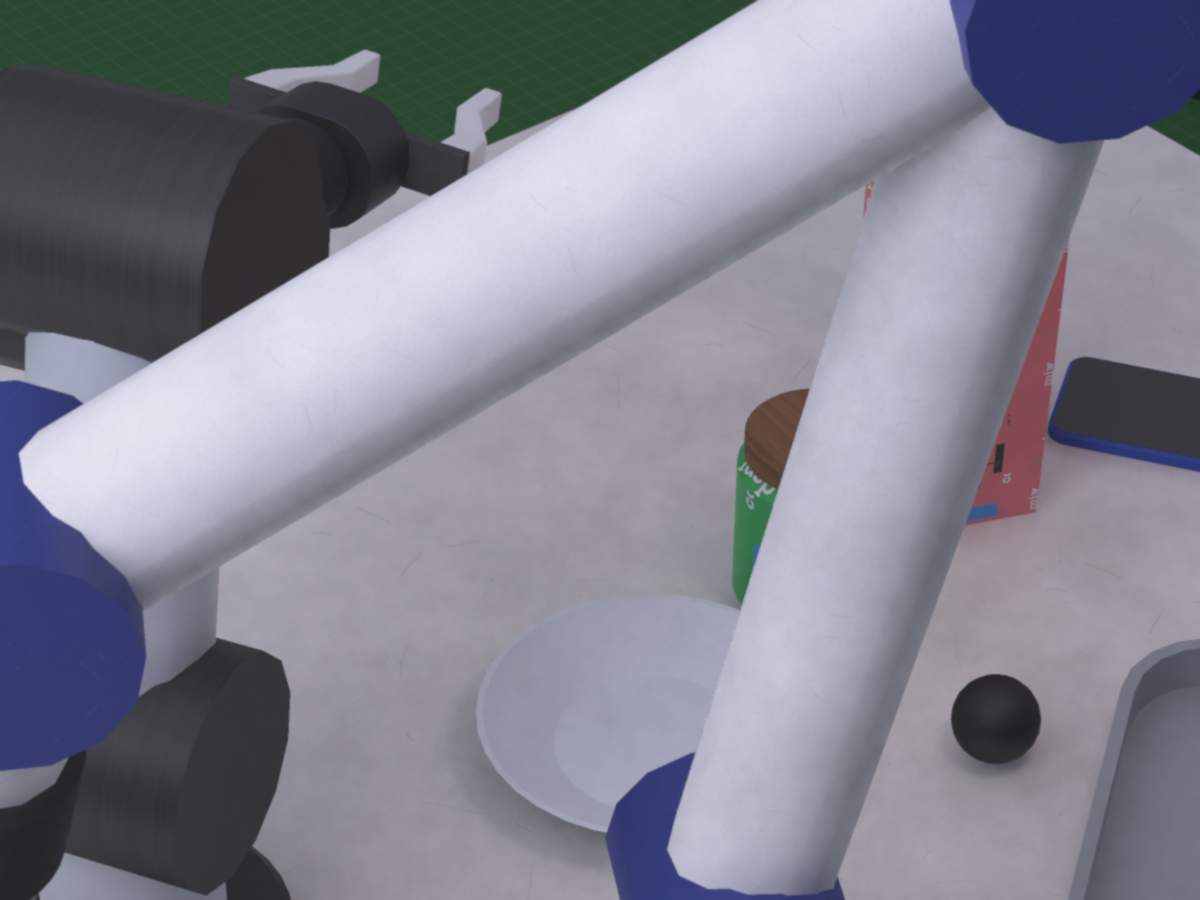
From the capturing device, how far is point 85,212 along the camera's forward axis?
3.350 feet

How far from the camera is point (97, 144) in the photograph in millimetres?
1027

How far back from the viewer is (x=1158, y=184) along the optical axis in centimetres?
171.2

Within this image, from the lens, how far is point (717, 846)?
98.3cm

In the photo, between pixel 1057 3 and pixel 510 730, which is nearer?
pixel 1057 3

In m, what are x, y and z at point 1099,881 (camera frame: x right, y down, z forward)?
(0.213, 0.184, 1.282)

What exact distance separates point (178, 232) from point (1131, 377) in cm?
68.5

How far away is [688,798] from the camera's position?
99.5 cm

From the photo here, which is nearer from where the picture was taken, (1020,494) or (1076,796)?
(1076,796)

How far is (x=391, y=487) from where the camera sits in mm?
1493

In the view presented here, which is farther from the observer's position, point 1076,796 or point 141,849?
point 1076,796

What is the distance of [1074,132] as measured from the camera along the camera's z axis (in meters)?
0.805

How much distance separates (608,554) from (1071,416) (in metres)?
0.256

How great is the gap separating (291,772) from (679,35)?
1780 millimetres

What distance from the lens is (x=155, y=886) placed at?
3.799 feet

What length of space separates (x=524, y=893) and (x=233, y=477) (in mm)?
504

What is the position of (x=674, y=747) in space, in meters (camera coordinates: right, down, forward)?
(0.033, 0.133, 1.343)
